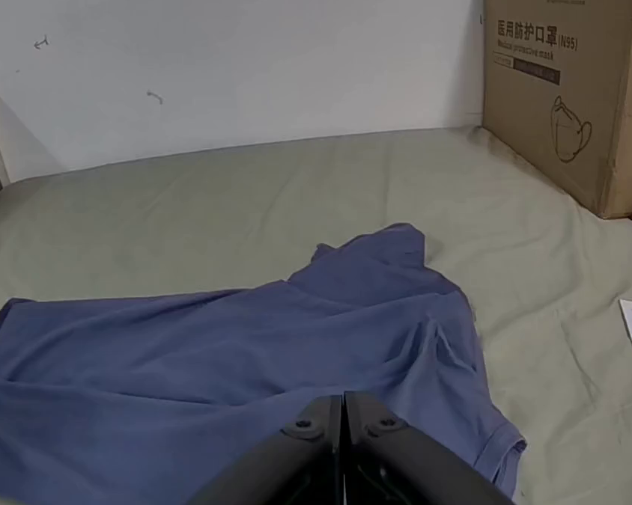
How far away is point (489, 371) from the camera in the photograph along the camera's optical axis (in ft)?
1.302

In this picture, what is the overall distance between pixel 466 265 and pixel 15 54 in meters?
1.322

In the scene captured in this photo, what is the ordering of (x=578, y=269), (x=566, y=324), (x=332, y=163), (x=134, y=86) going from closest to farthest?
(x=566, y=324) < (x=578, y=269) < (x=332, y=163) < (x=134, y=86)

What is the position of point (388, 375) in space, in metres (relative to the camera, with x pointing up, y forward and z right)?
(-0.119, 0.398, 0.068)

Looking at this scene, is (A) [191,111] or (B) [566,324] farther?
(A) [191,111]

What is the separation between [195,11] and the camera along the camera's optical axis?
0.961 meters

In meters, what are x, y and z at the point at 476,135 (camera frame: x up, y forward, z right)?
(0.310, 1.047, 0.426)

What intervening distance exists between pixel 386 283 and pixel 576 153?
1.594ft

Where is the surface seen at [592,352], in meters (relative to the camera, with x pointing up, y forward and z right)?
(-0.115, 0.387, 0.294)

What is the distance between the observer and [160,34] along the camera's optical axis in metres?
0.987

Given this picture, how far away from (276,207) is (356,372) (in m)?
0.419

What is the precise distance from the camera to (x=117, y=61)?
101.6cm

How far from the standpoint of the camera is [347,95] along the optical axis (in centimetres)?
109.2

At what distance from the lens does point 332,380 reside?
40.7cm

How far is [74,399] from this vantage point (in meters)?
0.397

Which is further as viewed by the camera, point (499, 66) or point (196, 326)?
point (499, 66)

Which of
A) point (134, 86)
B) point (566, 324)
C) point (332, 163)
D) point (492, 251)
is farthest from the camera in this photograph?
point (134, 86)

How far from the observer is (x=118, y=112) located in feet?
3.573

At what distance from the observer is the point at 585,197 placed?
665 mm

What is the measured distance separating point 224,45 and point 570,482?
3.710ft

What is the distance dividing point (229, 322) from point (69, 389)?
0.662 feet

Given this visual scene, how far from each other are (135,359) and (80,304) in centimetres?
16.1
